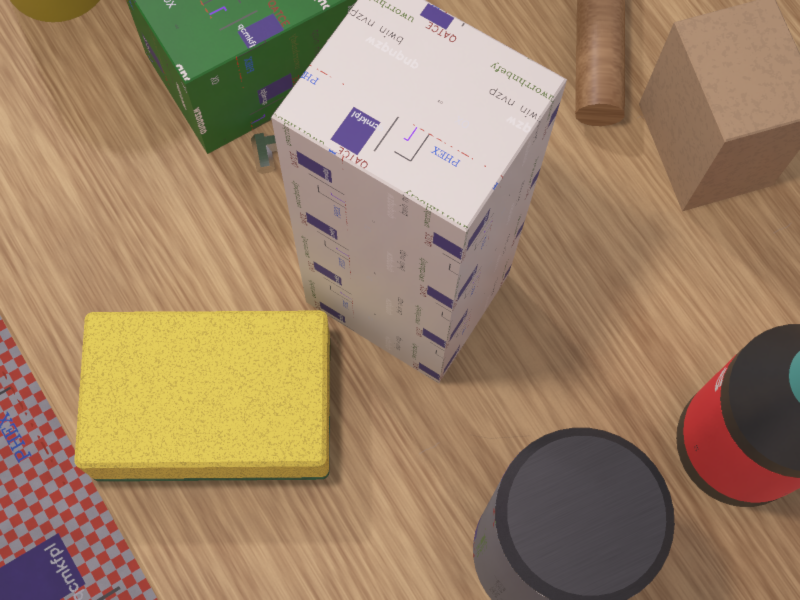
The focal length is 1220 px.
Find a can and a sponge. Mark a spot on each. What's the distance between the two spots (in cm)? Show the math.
Can: pixel (575, 521), depth ≈ 44.4 cm
Sponge: pixel (204, 396), depth ≈ 54.3 cm
Offset in the image plane ≈ 15.5 cm
Depth offset = 54.3 - 44.4 = 9.9 cm
Distance = √(offset in the image plane² + depth offset²) = √(15.5² + 9.9²) = 18.4 cm
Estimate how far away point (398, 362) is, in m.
0.588
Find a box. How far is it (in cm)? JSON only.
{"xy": [725, 102], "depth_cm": 54.2}
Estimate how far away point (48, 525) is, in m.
1.270
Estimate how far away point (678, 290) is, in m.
0.601
